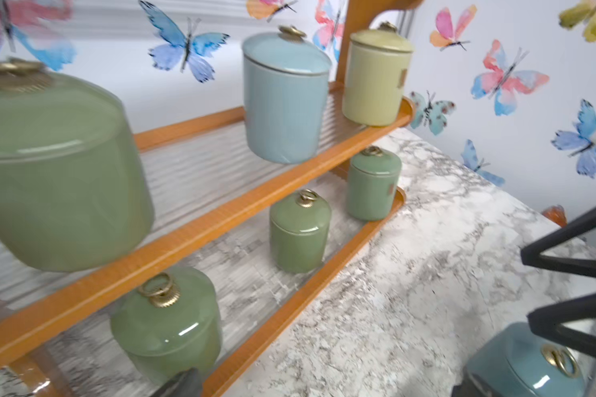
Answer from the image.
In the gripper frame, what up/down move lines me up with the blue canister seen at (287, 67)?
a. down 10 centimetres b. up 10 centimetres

b. up 10 centimetres

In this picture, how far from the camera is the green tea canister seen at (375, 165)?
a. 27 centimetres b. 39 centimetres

b. 39 centimetres

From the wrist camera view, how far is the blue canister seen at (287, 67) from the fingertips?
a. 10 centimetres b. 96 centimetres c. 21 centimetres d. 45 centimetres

c. 21 centimetres

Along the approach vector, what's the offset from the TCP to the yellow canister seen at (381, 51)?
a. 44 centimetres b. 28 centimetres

b. 28 centimetres

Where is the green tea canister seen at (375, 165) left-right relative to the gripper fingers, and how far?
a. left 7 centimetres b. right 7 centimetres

b. right 7 centimetres

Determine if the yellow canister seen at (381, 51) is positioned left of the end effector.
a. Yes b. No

b. No

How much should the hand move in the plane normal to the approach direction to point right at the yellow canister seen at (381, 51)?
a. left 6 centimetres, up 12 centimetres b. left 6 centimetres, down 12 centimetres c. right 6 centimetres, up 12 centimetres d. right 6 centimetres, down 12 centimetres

c. right 6 centimetres, up 12 centimetres

